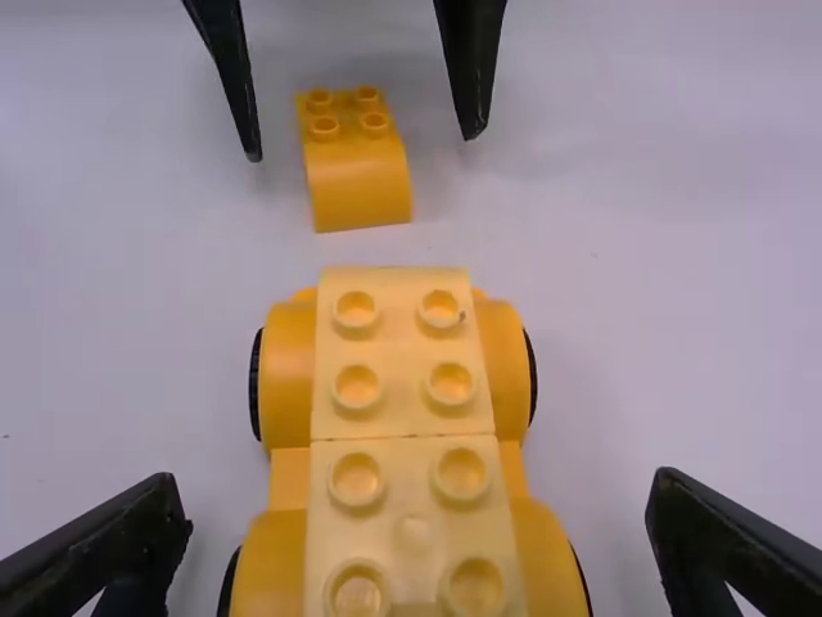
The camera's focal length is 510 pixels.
Q: What's the along-axis gap between the gripper tips and the yellow vehicle at column 392, row 379? Use mm. Number only.
A: 7
Q: If the end effector should aim straight at the yellow vehicle at column 392, row 379, what in-plane move is needed? Use mm.
A: left: 4 and up: 22
Q: Q: how far are the fingertips from the pale yellow block at column 409, row 514? Use mm. Number only.
A: 17
